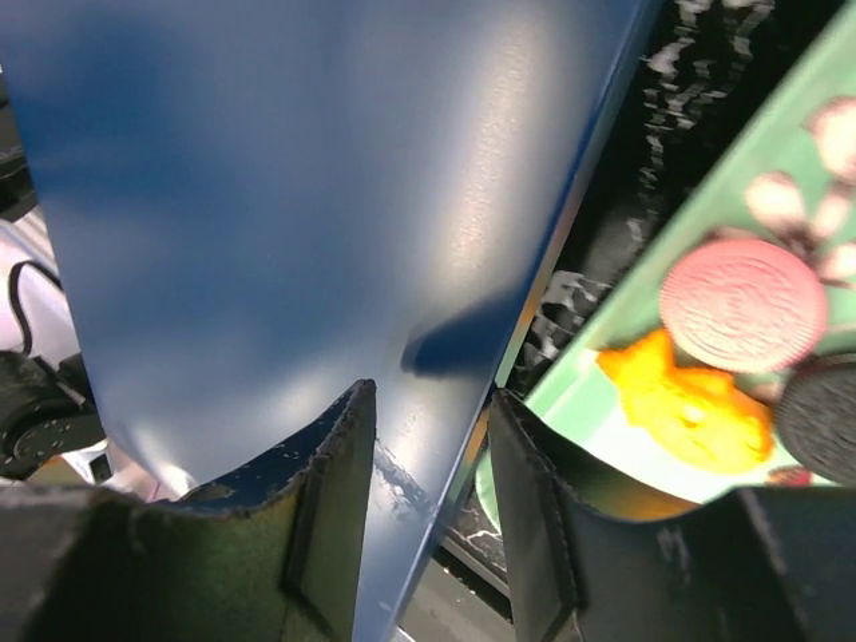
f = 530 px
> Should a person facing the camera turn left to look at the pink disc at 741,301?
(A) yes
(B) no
(A) yes
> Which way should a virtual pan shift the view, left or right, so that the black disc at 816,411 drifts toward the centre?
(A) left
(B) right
(B) right
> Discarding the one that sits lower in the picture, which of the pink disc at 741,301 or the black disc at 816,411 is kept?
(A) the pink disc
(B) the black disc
(A) the pink disc
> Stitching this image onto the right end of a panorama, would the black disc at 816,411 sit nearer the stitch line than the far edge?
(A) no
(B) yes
(A) no
